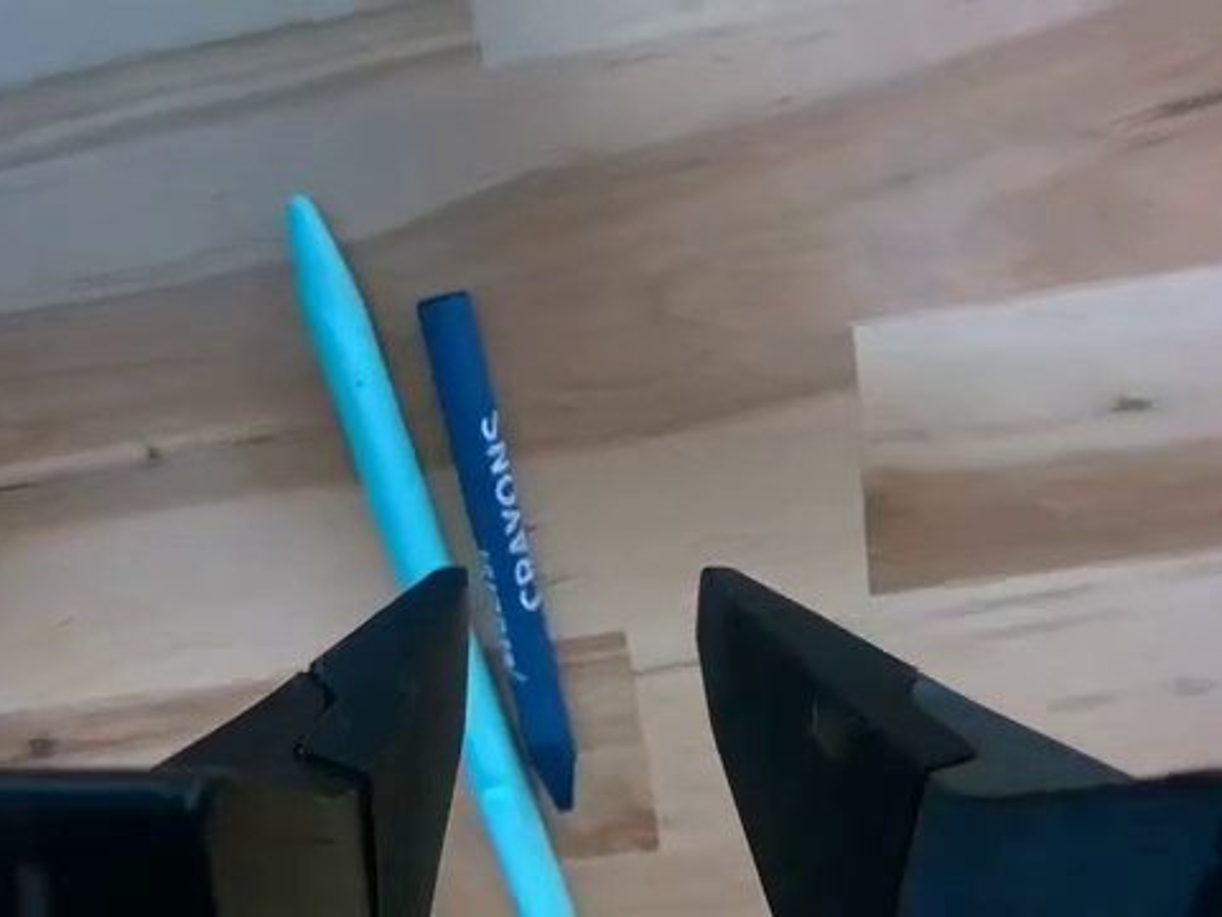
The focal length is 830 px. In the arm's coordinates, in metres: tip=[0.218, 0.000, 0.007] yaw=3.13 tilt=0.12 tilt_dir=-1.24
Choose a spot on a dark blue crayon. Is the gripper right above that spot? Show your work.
Dark blue crayon: pixel (495, 571)
Spot straight below the gripper: (591, 543)
Error right in the picture ≈ -0.016 m
Error up in the picture ≈ -0.003 m
Picture right, in the arm's axes = (cos(yaw), sin(yaw)) = (cos(3.13), sin(3.13)) = (-1.000, 0.012)
Picture up, in the arm's axes = (-sin(yaw), cos(yaw)) = (-0.012, -1.000)
Move = error right × picture right + error up × picture up = -0.016 × (-1.000, 0.012) + (-0.003) × (-0.012, -1.000) = (0.016, 0.003) m
New position = tip + move = (0.218, 0.000) + (0.016, 0.003) = (0.234, 0.003) m
Distance to move = √(0.016² + 0.003²) = 0.016 m
Lined up (within 0.02 m)? 0.016 < 0.02, so yes
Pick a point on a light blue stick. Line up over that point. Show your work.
Light blue stick: pixel (383, 485)
Spot straight below the gripper: (591, 543)
Error right in the picture ≈ -0.033 m
Error up in the picture ≈ 0.011 m
Picture right, in the arm's axes = (cos(yaw), sin(yaw)) = (cos(3.13), sin(3.13)) = (-1.000, 0.012)
Picture up, in the arm's axes = (-sin(yaw), cos(yaw)) = (-0.012, -1.000)
Move = error right × picture right + error up × picture up = -0.033 × (-1.000, 0.012) + 0.011 × (-0.012, -1.000) = (0.033, -0.011) m
New position = tip + move = (0.218, 0.000) + (0.033, -0.011) = (0.251, -0.011) m
Distance to move = √(0.033² + (-0.011)²) = 0.035 m
Lined up already (within 0.02 m)? 0.035 ≥ 0.02, so no
